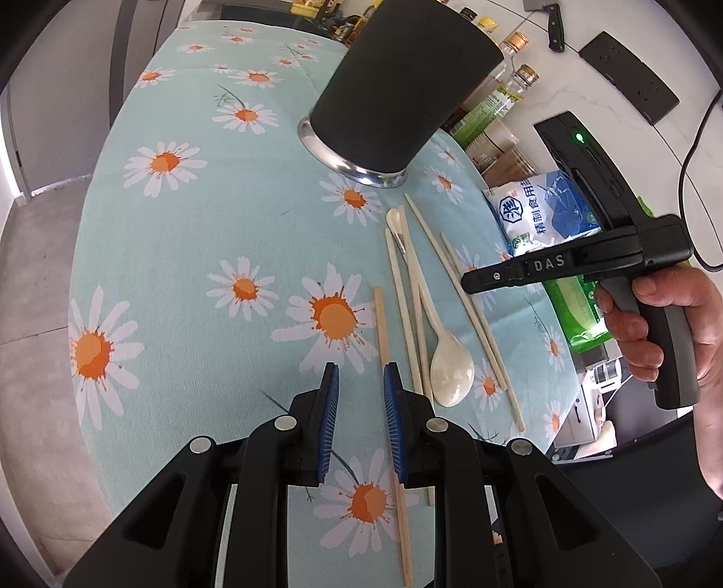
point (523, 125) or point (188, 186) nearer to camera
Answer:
point (188, 186)
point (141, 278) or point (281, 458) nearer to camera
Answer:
point (281, 458)
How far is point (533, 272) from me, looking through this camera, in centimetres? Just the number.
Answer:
13.5
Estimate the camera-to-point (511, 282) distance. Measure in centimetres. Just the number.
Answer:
15.4
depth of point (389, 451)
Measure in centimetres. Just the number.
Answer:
13.6
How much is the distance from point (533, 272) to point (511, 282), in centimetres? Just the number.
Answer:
2.0
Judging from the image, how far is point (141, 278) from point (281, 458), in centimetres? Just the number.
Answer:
11.4
